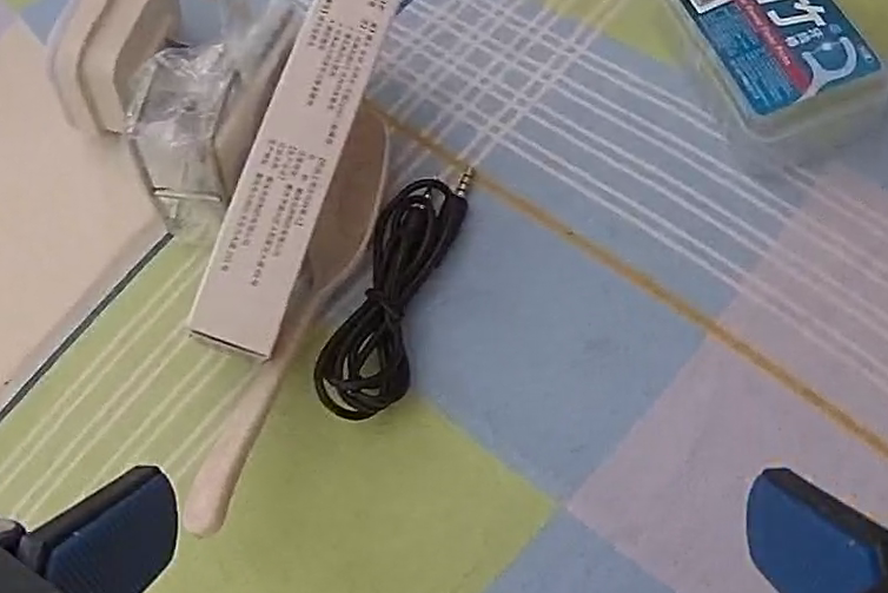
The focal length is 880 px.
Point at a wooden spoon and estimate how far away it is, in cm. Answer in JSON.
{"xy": [352, 201], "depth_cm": 28.1}
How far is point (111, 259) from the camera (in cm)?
31.2
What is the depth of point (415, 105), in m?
0.316
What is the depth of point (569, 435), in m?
0.253
